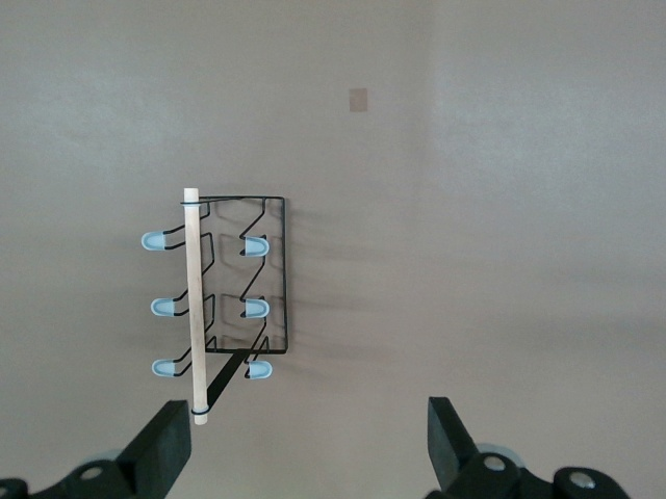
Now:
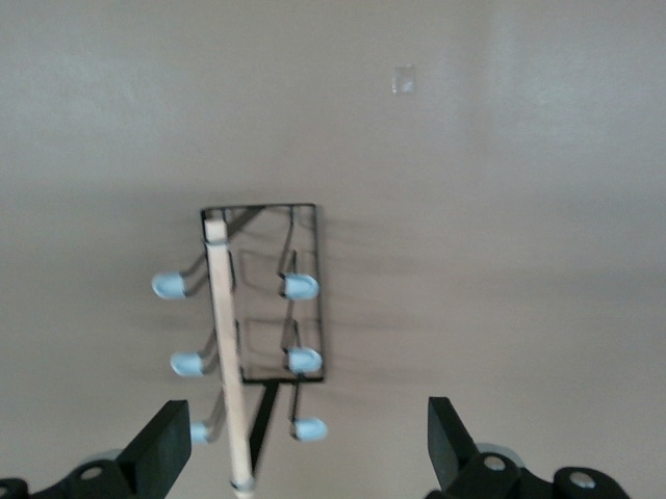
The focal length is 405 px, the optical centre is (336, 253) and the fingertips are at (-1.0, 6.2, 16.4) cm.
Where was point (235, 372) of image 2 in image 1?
[200, 312]
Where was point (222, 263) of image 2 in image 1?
[193, 219]
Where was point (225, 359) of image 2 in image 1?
[191, 298]
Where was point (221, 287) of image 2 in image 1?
[191, 237]
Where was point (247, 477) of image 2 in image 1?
[203, 404]
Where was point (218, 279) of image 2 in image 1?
[189, 230]
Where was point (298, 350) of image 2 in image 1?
[254, 301]
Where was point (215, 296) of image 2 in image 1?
[187, 245]
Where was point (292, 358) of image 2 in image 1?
[248, 306]
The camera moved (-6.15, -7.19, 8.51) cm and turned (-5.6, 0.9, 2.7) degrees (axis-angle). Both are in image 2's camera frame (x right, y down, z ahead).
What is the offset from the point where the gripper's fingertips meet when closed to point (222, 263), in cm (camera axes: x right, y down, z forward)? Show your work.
Match in image 1: (193, 219)
Lens distortion: small
Without the rotation = (193, 219) rotated by (5.6, -0.9, -2.7) degrees = (182, 185)
Shift in y = 185 − 263 = -78 px
Pixels from centre = 185 − 253 = -68 px
Depth = (focal length × move down − pixels from centre × move ahead) / shift = (405 × (-7.19) − (-68) × 8.51) / (-78) = (-2911.95 − (-578.68)) / (-78) = -2333.27 / (-78) = 29.9 cm
Right of the camera = (x − centre x) × depth / focal length = (222 − 336) × 29.9 / 405 = -8.4 cm
Down from the camera = (y − centre y) × depth / focal length = (263 − 253) × 29.9 / 405 = 0.7 cm
Offset = (right, down, depth) − fingertips = (-8.4, 0.7, 29.9) − (-1.0, 6.2, 16.4) = (-7.4, -5.5, 13.5) cm
Would the fingertips close on that exact spot? no
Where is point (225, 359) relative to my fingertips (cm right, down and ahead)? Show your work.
Match in image 1: (191, 298)
Lens distortion: small
Without the rotation = (191, 298) rotated by (5.6, -0.9, -2.7) degrees = (186, 265)
Shift in y = 265 − 359 = -94 px
Pixels from centre = 265 − 253 = 12 px
Depth = (focal length × move down − pixels from centre × move ahead) / shift = (405 × (-7.19) − 12 × 8.51) / (-94) = (-2911.95 − 102.12) / (-94) = -3014.07 / (-94) = 32.1 cm
Right of the camera = (x − centre x) × depth / focal length = (225 − 336) × 32.1 / 405 = -8.8 cm
Down from the camera = (y − centre y) × depth / focal length = (359 − 253) × 32.1 / 405 = 8.4 cm
Offset = (right, down, depth) − fingertips = (-8.8, 8.4, 32.1) − (-1.0, 6.2, 16.4) = (-7.8, 2.2, 15.7) cm
Would the fingertips close on that exact spot? no
